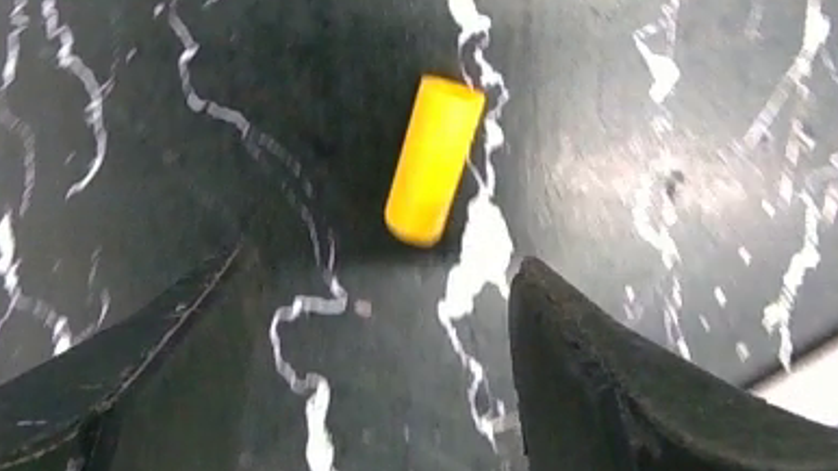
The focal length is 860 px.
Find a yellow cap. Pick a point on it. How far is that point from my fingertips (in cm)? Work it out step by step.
Where the fingertips would meet: pixel (380, 268), depth ≈ 14.9 cm
Yellow cap: pixel (446, 111), depth ≈ 16.2 cm
Ahead = object depth - fingertip depth = 16.2 - 14.9 = 1.3 cm
Right of the fingertips ≈ 1.2 cm
Down from the fingertips ≈ -2.8 cm
Distance = sqrt(ahead^2 + right^2 + down^2) = sqrt(1.3^2 + 1.2^2 + (-2.8)^2) = 3.3 cm
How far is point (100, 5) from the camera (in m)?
0.17
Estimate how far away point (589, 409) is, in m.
0.09
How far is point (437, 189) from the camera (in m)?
0.17
